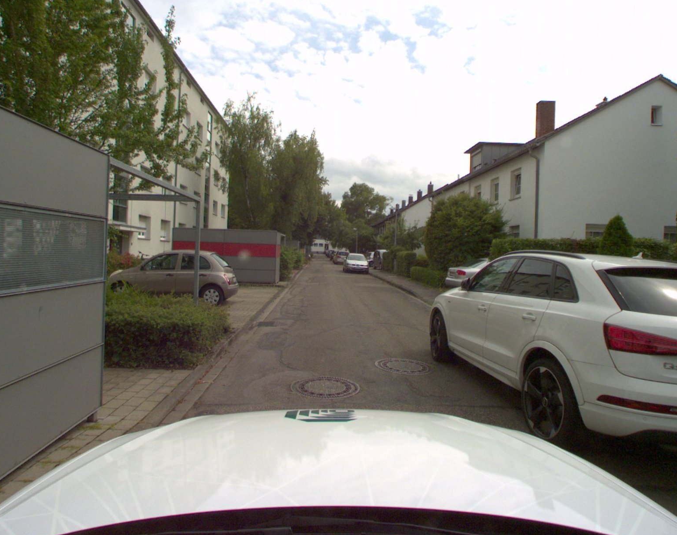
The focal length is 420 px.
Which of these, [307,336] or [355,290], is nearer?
[307,336]

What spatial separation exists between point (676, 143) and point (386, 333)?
17.4 meters

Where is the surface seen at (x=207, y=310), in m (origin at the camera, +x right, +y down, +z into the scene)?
(-1.93, 0.62, 6.12)

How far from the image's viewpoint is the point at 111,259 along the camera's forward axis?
371cm

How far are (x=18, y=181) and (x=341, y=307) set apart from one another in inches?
363

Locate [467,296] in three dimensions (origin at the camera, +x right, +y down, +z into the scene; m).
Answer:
(1.56, 0.34, 5.33)

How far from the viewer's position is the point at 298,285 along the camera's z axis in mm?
18924

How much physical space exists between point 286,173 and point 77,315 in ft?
95.2

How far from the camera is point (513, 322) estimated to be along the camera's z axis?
4129mm

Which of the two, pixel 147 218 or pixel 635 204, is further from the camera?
pixel 147 218

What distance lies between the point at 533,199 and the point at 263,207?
22.6 m

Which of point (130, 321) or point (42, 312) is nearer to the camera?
point (42, 312)

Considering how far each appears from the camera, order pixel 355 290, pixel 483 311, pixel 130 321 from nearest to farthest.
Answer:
pixel 483 311
pixel 130 321
pixel 355 290

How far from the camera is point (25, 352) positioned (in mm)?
2621

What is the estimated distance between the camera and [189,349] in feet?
18.0

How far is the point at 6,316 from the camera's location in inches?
96.4

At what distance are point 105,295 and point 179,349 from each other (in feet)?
6.41

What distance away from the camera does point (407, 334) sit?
26.2ft

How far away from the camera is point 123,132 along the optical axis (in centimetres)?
584

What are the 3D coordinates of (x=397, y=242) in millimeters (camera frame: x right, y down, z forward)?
(4271, -1857, 32046)

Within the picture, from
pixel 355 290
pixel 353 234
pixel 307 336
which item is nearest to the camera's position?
pixel 307 336

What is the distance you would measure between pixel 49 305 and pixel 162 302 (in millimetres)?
3403

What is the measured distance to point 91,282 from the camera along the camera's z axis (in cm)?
339
